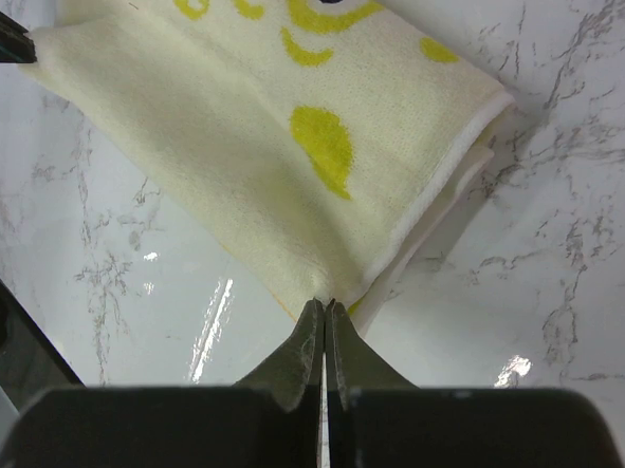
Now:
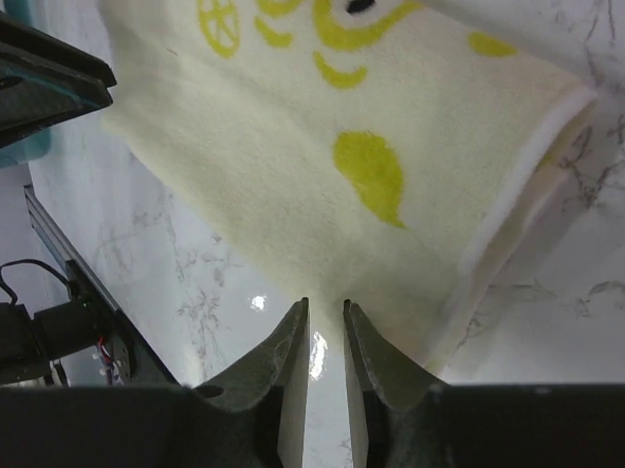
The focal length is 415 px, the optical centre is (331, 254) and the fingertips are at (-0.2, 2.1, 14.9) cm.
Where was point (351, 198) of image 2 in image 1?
[302, 166]
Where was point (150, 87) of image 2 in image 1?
[100, 30]
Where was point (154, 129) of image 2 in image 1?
[96, 72]
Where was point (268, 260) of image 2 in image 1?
[207, 222]
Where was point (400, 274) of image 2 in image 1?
[336, 240]
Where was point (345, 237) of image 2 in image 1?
[290, 204]
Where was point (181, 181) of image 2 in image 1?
[118, 128]
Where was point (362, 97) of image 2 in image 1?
[323, 77]
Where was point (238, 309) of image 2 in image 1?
[153, 274]
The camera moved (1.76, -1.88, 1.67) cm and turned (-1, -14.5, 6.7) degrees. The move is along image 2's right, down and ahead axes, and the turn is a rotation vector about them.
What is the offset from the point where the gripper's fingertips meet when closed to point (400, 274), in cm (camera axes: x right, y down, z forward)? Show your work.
Match in image 1: (336, 240)
Lens distortion: small
Corrected for the turn = (336, 240) rotated by (1, 14.5, -6.7) degrees = (441, 225)
Disparity in y = 225 − 274 = -49 px
Pixels from centre = 225 − 254 = -29 px
Depth = (focal length × move down − pixels from centre × move ahead) ÷ disparity = (415 × (-1.88) − (-29) × 1.67) ÷ (-49) = (-780.2 − (-48.43)) ÷ (-49) = -731.77 ÷ (-49) = 14.9 cm
Right of the camera = (x − centre x) × depth ÷ focal length = (400 − 331) × 14.9 ÷ 415 = 2.5 cm
Down from the camera = (y − centre y) × depth ÷ focal length = (274 − 254) × 14.9 ÷ 415 = 0.7 cm
Offset = (right, down, depth) − fingertips = (2.5, 0.7, 14.9) − (-0.2, 2.1, 14.9) = (2.7, -1.4, 0.0) cm
Between the fingers? maybe
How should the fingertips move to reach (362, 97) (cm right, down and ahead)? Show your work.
Match in image 1: (323, 77)
Lens distortion: small
Corrected for the turn = (323, 77) rotated by (1, 14.5, -6.7) degrees = (408, 60)
Disparity in x = 408 − 362 = 46 px
Pixels from centre = 408 − 331 = 77 px
Depth = (focal length × move right − pixels from centre × move ahead) ÷ disparity = (415 × 1.76 − 77 × 1.67) ÷ 46 = (730.4 − 128.59) ÷ 46 = 601.81 ÷ 46 = 13.1 cm
Right of the camera = (x − centre x) × depth ÷ focal length = (362 − 331) × 13.1 ÷ 415 = 1.0 cm
Down from the camera = (y − centre y) × depth ÷ focal length = (97 − 254) × 13.1 ÷ 415 = -5.0 cm
Offset = (right, down, depth) − fingertips = (1.0, -5.0, 13.1) − (-0.2, 2.1, 14.9) = (1.2, -7.1, -1.8) cm
Between the fingers? no
